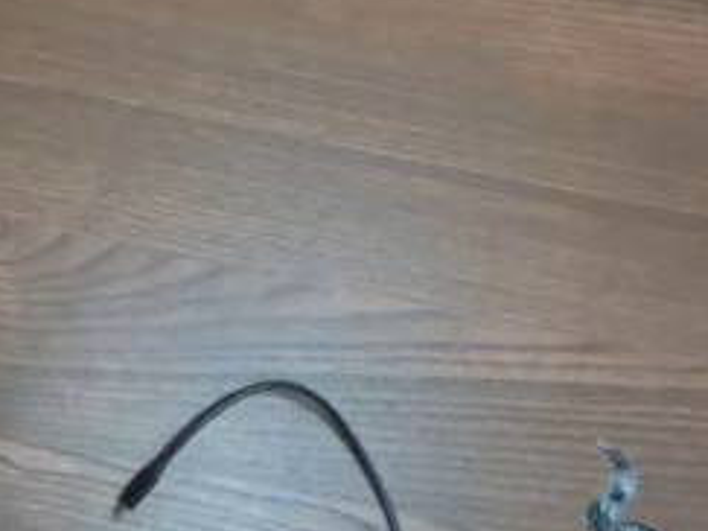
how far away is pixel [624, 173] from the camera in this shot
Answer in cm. About 66.0 centimeters.
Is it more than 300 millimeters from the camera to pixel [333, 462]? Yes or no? Yes.
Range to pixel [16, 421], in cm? About 49.5 centimeters.
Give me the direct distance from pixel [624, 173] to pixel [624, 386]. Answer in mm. About 138 millimeters.
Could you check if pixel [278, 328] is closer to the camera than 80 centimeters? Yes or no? Yes.
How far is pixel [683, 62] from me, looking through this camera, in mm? About 699 millimeters.
